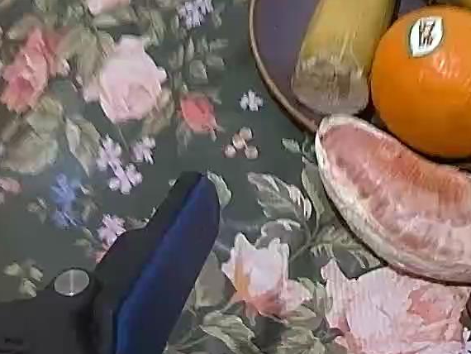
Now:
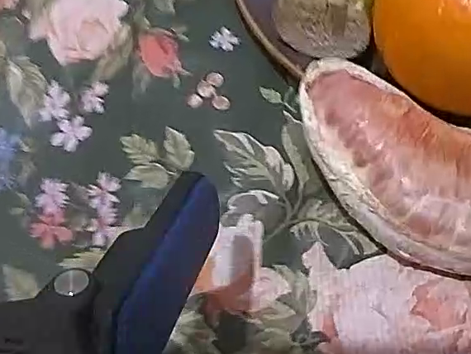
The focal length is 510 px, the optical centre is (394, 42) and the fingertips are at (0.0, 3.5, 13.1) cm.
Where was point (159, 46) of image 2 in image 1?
[198, 108]
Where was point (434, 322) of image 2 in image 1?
[426, 318]
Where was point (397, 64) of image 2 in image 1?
[390, 119]
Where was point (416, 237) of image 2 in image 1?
[408, 250]
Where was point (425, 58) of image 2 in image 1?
[411, 114]
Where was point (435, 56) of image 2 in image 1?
[417, 113]
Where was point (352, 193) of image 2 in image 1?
[358, 218]
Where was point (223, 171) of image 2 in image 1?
[255, 206]
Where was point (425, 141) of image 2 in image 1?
[414, 177]
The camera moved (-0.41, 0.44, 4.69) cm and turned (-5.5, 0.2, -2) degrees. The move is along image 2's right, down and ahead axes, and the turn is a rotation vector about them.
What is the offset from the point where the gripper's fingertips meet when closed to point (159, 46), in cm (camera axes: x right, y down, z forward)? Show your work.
Same point in image 1: (198, 108)
Lens distortion: too large to triangulate
Estimated depth ~ 18.5 cm
Right of the camera ~ -9.2 cm
Down from the camera ~ 0.2 cm
Offset = (right, down, depth) - fingertips = (-9.2, 0.2, 18.5) - (0.0, 3.5, 13.1) = (-9.2, -3.3, 5.4) cm
Would closing now pinch that exact spot? no
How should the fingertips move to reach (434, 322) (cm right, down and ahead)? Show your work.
Same point in image 1: (426, 318)
Lens distortion: too large to triangulate
Estimated depth ~ 13.7 cm
Right of the camera ~ 1.2 cm
Down from the camera ~ 8.5 cm
Offset = (right, down, depth) - fingertips = (1.2, 8.5, 13.7) - (0.0, 3.5, 13.1) = (1.2, 5.0, 0.6) cm
Would closing now pinch that exact spot? no
